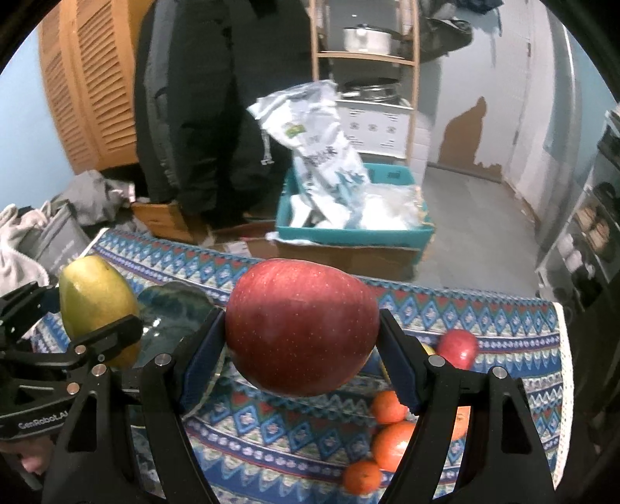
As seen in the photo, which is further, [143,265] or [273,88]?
[273,88]

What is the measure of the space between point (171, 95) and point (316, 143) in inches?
14.75

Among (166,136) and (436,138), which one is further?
(436,138)

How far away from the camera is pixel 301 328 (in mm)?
81

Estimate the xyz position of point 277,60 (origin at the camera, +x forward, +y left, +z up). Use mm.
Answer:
(467, 57, 486)

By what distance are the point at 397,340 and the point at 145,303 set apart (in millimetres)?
402

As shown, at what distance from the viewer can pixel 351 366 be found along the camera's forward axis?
8.7 centimetres

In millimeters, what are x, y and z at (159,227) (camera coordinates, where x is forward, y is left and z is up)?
(930, 625, 103)

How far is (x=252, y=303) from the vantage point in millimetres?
88

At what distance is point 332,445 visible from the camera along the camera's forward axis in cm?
21.8

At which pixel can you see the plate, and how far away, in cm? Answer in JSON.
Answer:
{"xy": [171, 310], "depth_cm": 34.4}

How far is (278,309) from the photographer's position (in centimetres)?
8.3

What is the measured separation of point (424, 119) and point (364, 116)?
449mm

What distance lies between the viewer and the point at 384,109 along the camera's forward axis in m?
0.543

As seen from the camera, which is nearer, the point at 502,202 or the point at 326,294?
the point at 326,294

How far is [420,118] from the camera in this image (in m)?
0.802

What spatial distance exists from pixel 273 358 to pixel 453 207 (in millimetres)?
1324

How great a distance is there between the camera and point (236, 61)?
1.352ft
